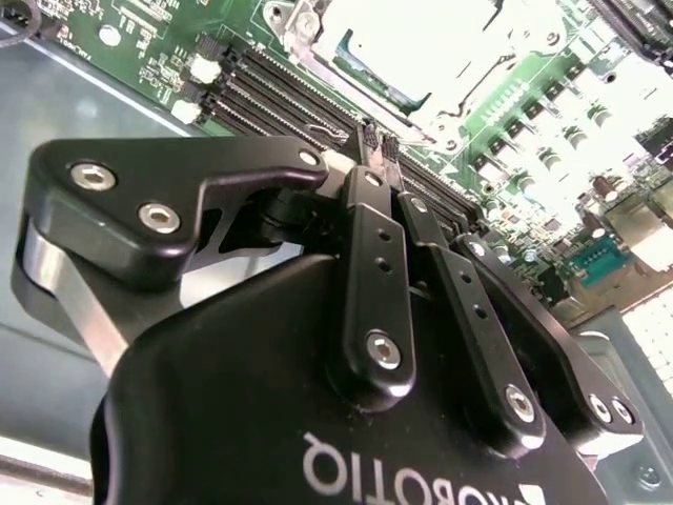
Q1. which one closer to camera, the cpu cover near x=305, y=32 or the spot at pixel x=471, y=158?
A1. That would be the cpu cover near x=305, y=32.

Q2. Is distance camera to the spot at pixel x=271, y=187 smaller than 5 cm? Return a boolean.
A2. False

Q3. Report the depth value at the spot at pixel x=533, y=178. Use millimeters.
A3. I'd estimate 200 mm.

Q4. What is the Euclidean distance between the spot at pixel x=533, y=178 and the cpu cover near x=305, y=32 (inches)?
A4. 4.9 in or so.

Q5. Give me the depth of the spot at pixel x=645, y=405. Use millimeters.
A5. 177 mm, roughly.

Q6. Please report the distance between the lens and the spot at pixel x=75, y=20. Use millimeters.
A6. Maybe 166 mm.

